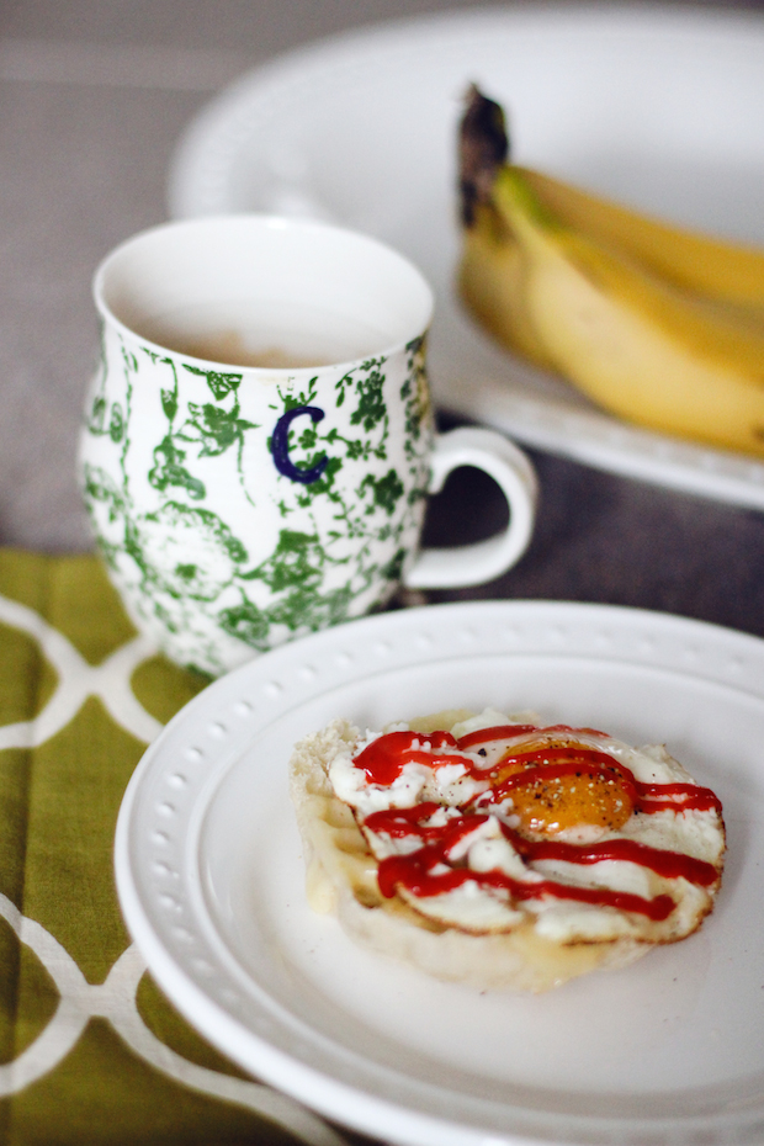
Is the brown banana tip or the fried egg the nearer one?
the fried egg

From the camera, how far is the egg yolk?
roughly 319 mm

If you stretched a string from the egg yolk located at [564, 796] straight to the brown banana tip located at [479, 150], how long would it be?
roughly 265 mm

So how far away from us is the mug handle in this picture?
roughly 405 mm

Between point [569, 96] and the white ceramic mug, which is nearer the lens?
the white ceramic mug

